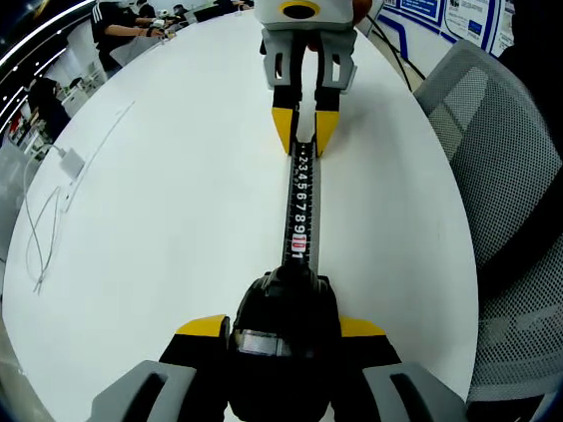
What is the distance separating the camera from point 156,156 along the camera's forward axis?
0.816 feet

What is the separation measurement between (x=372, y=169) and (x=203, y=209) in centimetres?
17.7

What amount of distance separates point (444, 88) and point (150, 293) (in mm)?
466

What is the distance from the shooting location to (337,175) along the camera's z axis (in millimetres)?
202

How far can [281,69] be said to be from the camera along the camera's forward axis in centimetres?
16.9

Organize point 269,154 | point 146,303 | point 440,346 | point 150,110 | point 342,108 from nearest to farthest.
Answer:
point 440,346, point 146,303, point 269,154, point 342,108, point 150,110

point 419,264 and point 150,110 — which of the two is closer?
point 419,264

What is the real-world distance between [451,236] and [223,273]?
0.22 meters

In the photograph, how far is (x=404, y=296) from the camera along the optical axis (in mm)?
142

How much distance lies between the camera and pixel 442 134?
0.23 meters

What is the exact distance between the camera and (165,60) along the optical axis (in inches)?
20.56

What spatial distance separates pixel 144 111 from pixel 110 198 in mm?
217

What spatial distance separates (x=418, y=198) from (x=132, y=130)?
17.98 inches

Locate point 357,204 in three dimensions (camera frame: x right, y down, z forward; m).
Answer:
(0.070, -0.007, 0.185)

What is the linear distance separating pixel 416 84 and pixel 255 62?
226.7 cm

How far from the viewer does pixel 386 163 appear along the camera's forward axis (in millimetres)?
205

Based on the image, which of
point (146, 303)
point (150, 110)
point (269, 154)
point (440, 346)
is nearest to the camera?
point (440, 346)

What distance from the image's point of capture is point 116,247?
0.19 metres

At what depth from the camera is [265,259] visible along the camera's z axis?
16.8cm

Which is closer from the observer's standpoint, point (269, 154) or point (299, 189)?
point (299, 189)

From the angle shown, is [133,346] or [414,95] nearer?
[133,346]

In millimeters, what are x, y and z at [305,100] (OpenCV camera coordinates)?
(33, -157, 268)

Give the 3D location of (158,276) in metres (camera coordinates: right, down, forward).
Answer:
(-0.117, 0.061, 0.168)
